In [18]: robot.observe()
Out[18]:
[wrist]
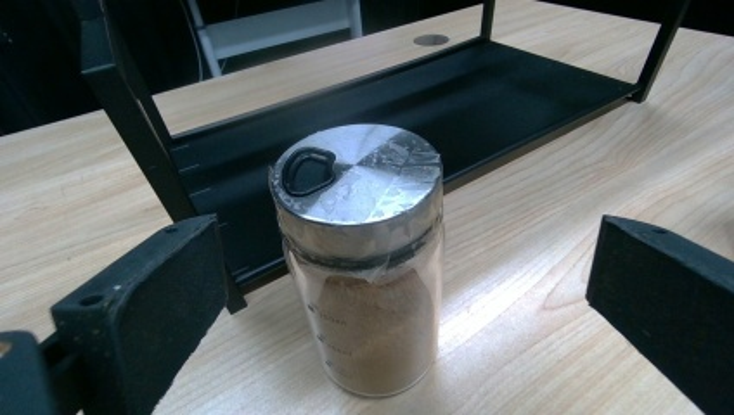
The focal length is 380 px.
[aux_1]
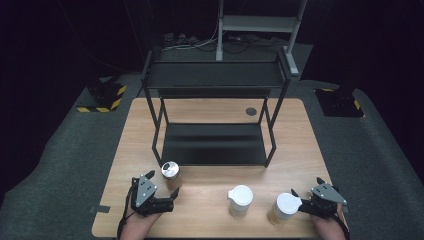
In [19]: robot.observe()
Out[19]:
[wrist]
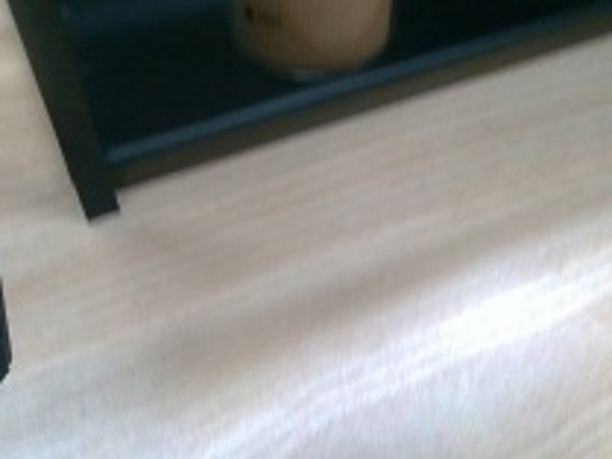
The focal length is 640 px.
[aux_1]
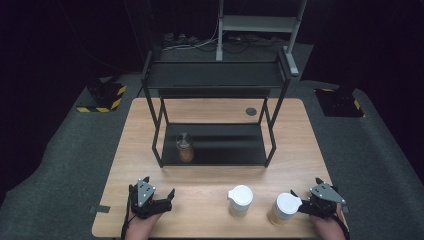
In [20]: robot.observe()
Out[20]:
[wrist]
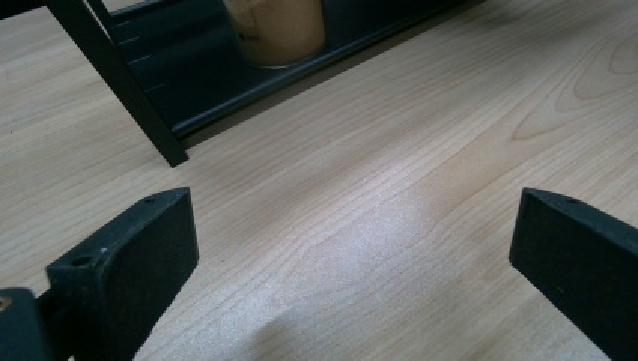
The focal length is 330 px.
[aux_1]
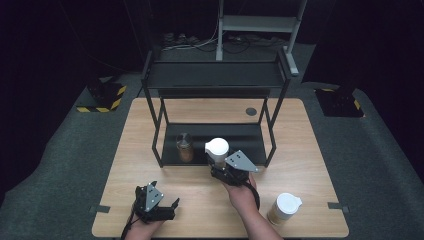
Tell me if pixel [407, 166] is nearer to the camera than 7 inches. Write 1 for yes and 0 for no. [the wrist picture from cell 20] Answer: 1
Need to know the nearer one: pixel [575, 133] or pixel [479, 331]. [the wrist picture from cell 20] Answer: Pixel [479, 331].
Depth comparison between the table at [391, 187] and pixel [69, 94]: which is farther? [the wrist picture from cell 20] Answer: Pixel [69, 94].
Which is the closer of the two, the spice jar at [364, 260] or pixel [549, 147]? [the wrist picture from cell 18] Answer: The spice jar at [364, 260].
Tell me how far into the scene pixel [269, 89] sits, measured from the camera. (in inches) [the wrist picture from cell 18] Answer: Roughly 16.2 inches.
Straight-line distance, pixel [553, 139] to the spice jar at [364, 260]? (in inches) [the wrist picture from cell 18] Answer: Roughly 10.1 inches.
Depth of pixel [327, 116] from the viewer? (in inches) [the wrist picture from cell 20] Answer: Roughly 5.7 inches.
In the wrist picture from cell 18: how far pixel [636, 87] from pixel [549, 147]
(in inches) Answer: Roughly 4.3 inches.
